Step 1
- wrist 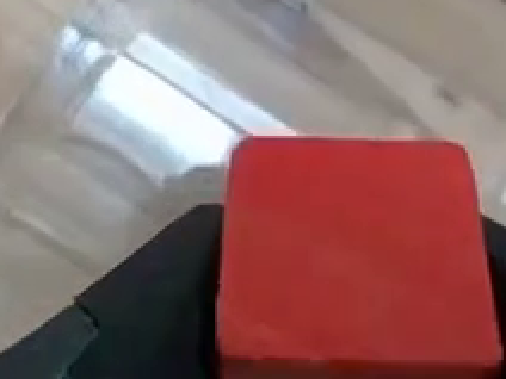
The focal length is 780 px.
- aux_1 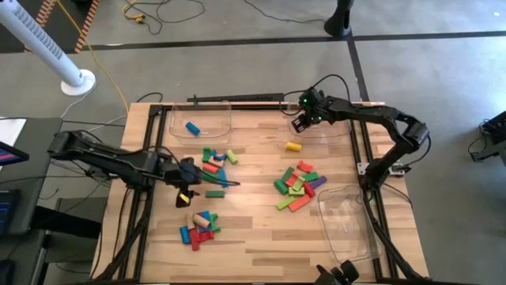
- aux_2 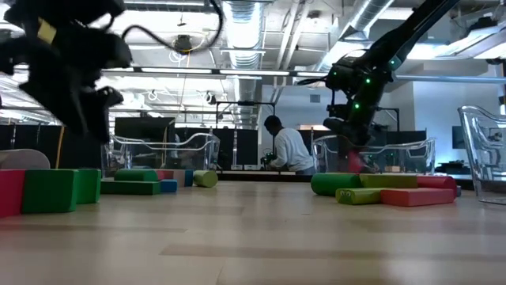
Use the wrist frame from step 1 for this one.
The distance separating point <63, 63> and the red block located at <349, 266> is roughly 10.8 cm.
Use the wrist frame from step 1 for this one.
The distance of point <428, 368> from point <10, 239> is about 11.4 cm.
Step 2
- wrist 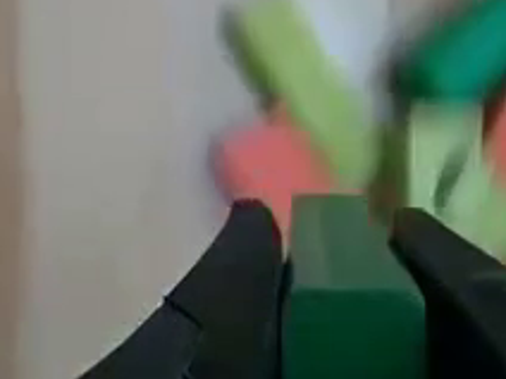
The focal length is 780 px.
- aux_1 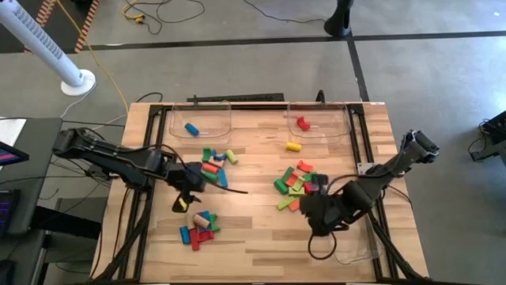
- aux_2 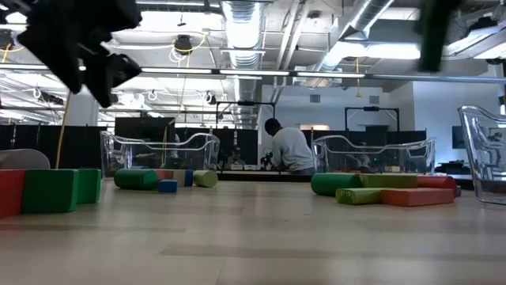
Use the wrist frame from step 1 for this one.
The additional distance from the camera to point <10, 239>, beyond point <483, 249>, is 8.4 cm.
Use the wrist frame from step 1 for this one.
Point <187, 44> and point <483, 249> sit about 10.4 cm from each other.
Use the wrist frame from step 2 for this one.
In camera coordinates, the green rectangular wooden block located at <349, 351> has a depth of 8.1 cm.
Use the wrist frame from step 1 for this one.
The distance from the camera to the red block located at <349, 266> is 8.6 cm.
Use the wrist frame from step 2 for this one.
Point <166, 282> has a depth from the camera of 28.4 cm.
